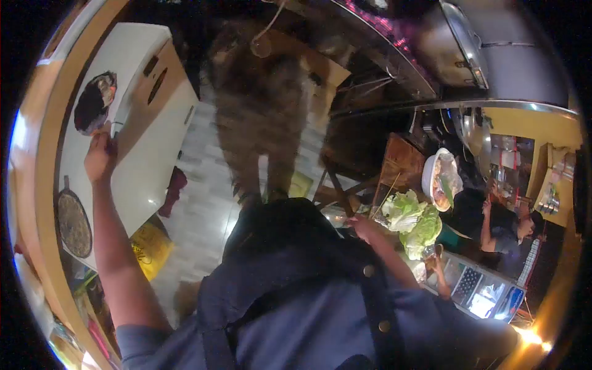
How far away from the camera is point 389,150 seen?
2.322ft

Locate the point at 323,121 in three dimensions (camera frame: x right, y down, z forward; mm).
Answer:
(175, -510, 1286)

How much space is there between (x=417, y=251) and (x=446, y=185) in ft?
1.19

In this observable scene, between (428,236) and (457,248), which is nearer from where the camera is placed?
(428,236)

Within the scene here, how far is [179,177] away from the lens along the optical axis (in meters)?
1.01

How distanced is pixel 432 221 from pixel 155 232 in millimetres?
1392

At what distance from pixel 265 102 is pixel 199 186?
2.282 feet

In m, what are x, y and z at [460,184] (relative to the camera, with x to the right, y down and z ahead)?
(0.904, -0.044, 0.772)

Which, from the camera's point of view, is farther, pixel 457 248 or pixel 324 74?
pixel 457 248

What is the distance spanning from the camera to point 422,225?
0.66m

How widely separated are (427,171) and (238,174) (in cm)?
110.1

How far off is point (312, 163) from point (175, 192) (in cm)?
93.5

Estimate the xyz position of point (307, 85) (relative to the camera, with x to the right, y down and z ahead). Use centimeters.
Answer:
(6.2, -77.1, 121.1)

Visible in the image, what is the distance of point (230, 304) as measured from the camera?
162 mm

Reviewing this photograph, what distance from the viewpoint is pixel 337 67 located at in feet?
3.96

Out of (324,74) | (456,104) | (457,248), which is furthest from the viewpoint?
(457,248)

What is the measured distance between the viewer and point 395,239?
2.600ft

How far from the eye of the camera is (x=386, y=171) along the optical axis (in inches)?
28.36

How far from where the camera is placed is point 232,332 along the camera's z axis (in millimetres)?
142

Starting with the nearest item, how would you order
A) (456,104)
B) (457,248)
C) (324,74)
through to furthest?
(456,104) → (324,74) → (457,248)

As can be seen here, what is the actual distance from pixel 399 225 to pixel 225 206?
1.01m

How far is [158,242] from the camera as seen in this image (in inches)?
33.58
